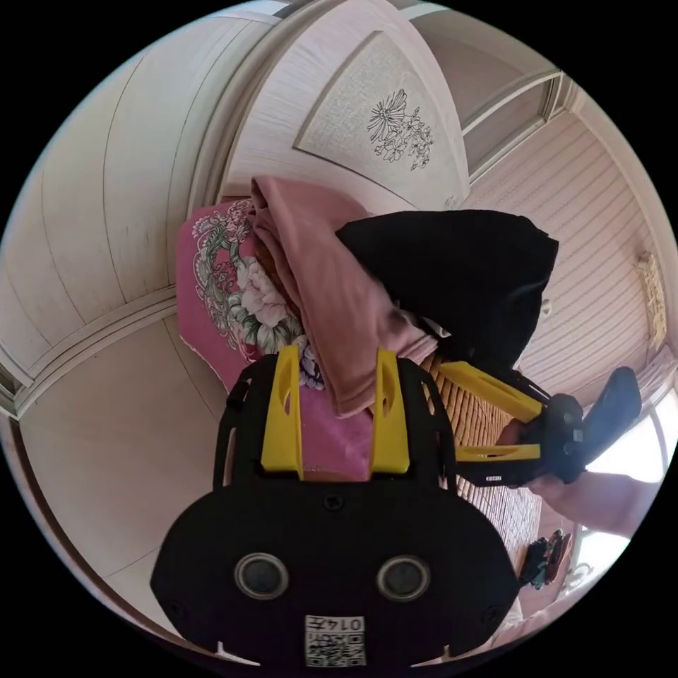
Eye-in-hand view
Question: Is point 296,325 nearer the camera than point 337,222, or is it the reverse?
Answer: Point 296,325

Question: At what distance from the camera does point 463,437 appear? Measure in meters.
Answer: 0.326 m

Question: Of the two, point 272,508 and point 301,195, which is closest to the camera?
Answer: Point 272,508

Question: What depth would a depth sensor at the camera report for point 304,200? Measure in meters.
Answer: 0.268 m

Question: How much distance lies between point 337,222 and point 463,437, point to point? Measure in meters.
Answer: 0.457 m

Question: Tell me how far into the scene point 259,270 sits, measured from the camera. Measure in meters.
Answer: 0.251 m

